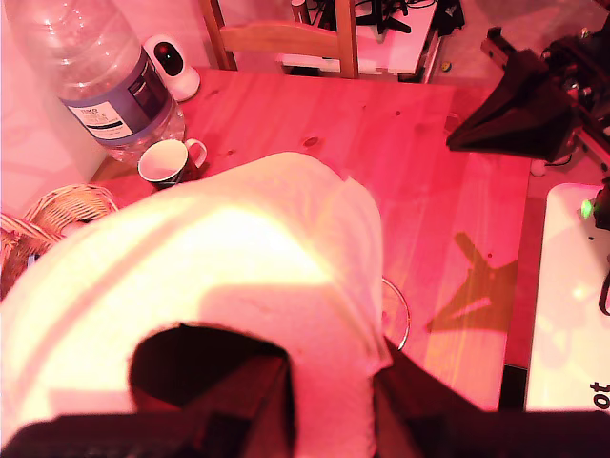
The paper towel roll at (x=220, y=316) nearer to the lens than point (x=431, y=434)?
[1] No
[2] Yes
1
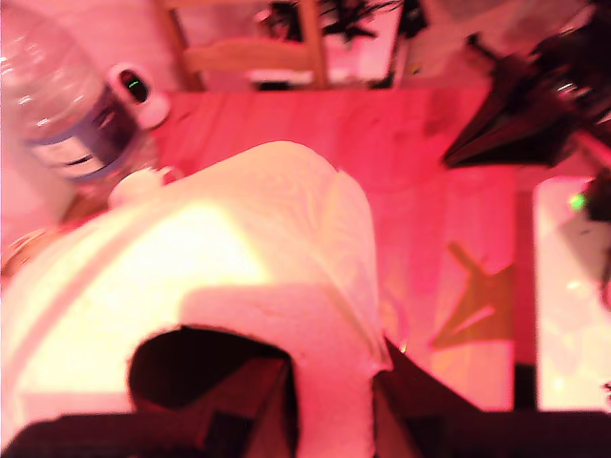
The paper towel roll at (x=239, y=249) nearer to the lens than point (x=69, y=133)?
[1] No
[2] Yes
2
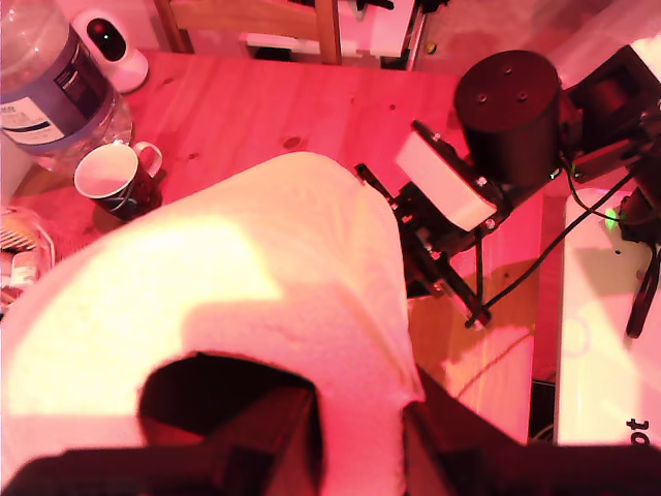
Point (x=513, y=352) nearer to the lens than the roll at (x=226, y=309)?
[1] No
[2] Yes
1
